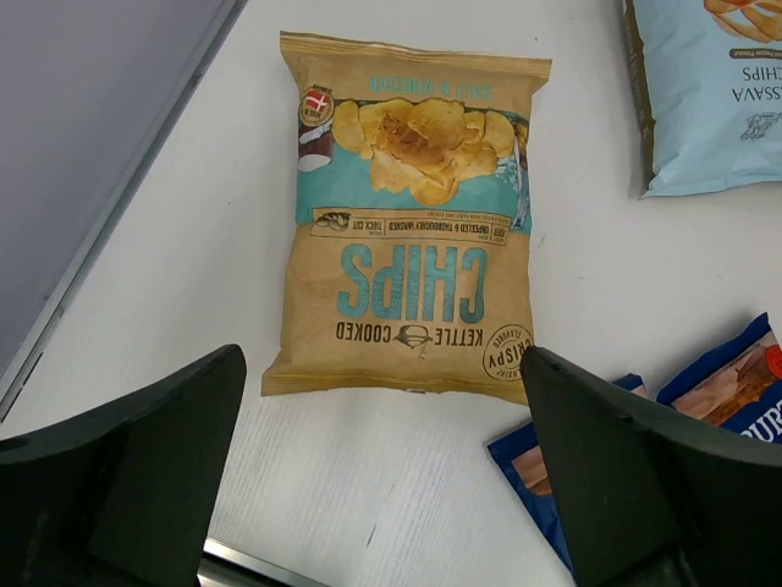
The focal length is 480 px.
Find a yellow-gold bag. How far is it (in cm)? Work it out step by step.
Pixel: (408, 281)
Edges: (398, 388), (415, 50)
Size in pixels = √((415 - 398)² + (388 - 50)²) = 338 px
True size ≈ 25.3 cm
Distance from the camera = focal length · true size / size in pixels = 480 · 25.3 / 338 = 35.9 cm
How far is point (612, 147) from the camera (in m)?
0.444
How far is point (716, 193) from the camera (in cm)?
44.4
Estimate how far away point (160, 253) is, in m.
0.381
